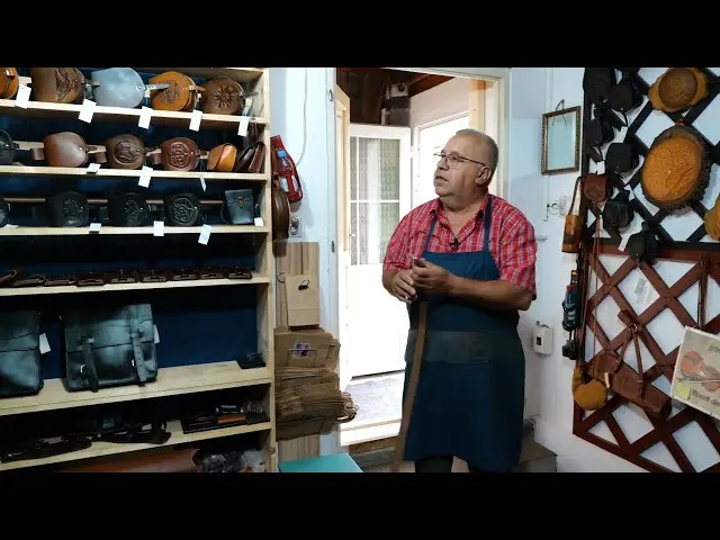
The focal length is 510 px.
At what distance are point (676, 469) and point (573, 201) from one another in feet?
4.21

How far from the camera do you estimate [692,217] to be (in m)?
2.05

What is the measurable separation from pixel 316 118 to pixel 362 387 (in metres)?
2.14

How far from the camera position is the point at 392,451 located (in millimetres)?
2973

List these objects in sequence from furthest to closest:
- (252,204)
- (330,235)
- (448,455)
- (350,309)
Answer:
1. (350,309)
2. (330,235)
3. (252,204)
4. (448,455)

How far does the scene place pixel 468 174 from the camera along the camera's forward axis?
165cm

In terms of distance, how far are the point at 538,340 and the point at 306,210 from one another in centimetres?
146

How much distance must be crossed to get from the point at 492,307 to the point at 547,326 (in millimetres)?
1429

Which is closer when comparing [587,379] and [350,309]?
[587,379]

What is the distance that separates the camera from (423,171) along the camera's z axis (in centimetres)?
416

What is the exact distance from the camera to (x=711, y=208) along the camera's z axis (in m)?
1.96

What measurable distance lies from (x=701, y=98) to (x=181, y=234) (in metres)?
2.17

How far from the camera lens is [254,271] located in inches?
92.4

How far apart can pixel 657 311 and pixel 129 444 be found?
2.23 metres

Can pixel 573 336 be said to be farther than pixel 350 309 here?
No

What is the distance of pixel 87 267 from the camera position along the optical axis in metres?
2.13

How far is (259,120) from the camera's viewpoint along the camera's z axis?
204cm

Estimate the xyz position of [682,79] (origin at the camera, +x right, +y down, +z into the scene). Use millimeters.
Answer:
(1267, -750, 2010)

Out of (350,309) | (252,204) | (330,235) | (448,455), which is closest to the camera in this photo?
(448,455)

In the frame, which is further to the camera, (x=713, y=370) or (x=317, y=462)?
(x=317, y=462)

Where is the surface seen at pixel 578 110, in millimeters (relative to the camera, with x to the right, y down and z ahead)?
(1105, -804, 2582)

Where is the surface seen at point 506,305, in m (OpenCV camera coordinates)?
(0.44, 0.11, 1.54)

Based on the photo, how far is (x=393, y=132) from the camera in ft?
13.4
